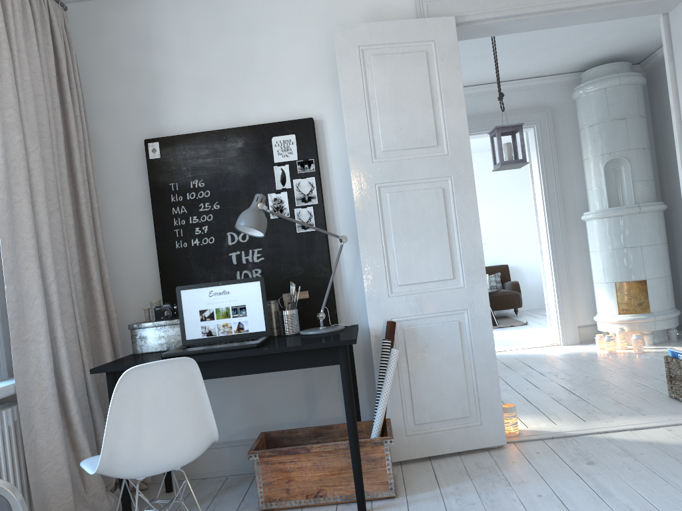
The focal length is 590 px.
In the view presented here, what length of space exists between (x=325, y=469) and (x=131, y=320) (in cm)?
143

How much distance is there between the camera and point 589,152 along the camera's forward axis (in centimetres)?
585

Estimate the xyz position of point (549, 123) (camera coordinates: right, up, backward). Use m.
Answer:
(2.18, 1.50, -6.17)

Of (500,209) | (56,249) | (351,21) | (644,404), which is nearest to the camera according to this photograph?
(56,249)

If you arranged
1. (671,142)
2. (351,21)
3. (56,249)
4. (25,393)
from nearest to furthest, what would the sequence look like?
(25,393)
(56,249)
(351,21)
(671,142)

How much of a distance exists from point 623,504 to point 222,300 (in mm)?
1964

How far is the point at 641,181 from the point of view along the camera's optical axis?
5625 mm

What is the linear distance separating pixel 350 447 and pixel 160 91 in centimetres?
221

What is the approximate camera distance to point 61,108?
3070mm

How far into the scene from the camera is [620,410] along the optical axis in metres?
3.61

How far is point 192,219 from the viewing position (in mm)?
3265

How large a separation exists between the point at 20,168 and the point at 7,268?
1.48 ft

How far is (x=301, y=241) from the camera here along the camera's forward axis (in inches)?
127

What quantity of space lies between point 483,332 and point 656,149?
13.8 ft

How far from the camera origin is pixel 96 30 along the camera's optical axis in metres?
3.35

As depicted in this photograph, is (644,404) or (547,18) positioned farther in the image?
(644,404)

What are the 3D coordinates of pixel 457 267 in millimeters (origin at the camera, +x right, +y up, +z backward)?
(627, -8, -3168)

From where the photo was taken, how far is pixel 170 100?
3330mm

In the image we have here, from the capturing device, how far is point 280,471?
2.69 meters

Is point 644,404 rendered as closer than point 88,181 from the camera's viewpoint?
No

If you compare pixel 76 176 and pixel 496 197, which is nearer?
pixel 76 176

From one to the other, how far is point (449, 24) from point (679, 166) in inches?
63.4

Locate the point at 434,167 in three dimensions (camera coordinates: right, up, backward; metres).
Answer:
(0.50, 0.53, -3.16)
